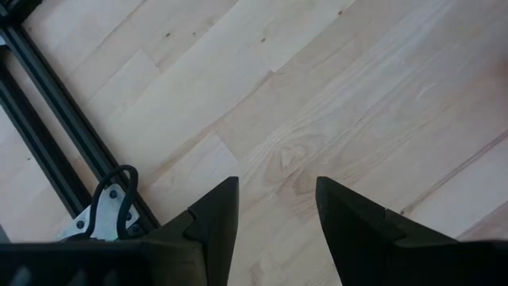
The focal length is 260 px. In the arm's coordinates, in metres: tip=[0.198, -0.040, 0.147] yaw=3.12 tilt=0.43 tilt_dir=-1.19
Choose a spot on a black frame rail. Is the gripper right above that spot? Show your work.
Black frame rail: at (21, 40)
Going straight down, the gripper lands at: (293, 170)
Offset right in the image ≈ -0.348 m
Offset up in the image ≈ 0.166 m
Image right, in the arm's axes = (cos(yaw), sin(yaw)) = (cos(3.12), sin(3.12)) = (-1.000, 0.022)
Image up, in the arm's axes = (-sin(yaw), cos(yaw)) = (-0.022, -1.000)
Move = offset right × image right + offset up × image up = -0.348 × (-1.000, 0.022) + 0.166 × (-0.022, -1.000) = (0.344, -0.174) m
Target = tip + move = (0.198, -0.040) + (0.344, -0.174) = (0.542, -0.214) m
Length of the move = √(0.344² + (-0.174)²) = 0.386 m
Lined up (within 0.02 m)? 0.386 ≥ 0.02, so no
